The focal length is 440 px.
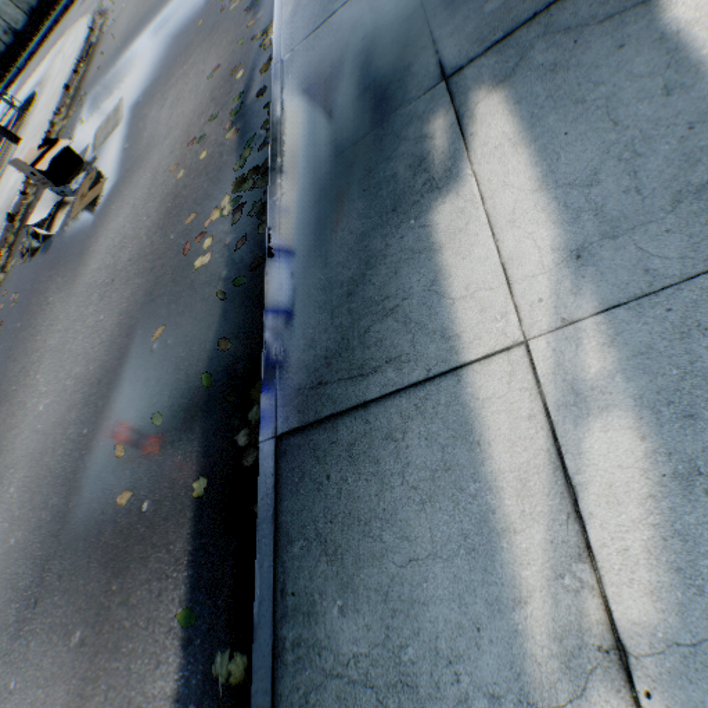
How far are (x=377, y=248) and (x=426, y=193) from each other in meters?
0.39

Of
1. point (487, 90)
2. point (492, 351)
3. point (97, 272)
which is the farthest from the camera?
point (97, 272)

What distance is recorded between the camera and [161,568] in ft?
9.10

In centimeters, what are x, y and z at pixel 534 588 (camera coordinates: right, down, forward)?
(58, 75, 134)

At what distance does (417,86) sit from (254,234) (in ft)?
5.47

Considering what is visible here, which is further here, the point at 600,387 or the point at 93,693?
the point at 93,693

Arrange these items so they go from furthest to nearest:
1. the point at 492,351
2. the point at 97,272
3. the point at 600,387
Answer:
the point at 97,272, the point at 492,351, the point at 600,387

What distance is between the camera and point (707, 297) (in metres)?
1.39

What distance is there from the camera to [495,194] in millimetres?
2102

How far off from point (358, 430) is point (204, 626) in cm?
144

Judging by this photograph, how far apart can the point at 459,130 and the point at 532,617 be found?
7.60ft

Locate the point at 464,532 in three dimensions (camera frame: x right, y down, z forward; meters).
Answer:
(0.40, 0.65, 1.55)

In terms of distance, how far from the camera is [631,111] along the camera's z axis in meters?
1.84

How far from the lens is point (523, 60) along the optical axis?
7.74ft

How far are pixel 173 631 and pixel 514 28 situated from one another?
3.87 meters

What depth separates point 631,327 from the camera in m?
1.49

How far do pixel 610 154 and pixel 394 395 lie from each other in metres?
1.35

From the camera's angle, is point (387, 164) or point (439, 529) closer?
point (439, 529)

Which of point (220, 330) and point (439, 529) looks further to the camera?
point (220, 330)

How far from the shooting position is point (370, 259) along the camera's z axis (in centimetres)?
245

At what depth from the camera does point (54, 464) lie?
4.27 m

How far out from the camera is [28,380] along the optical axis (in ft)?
18.6

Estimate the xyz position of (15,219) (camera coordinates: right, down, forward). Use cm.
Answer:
(-698, -276, 981)
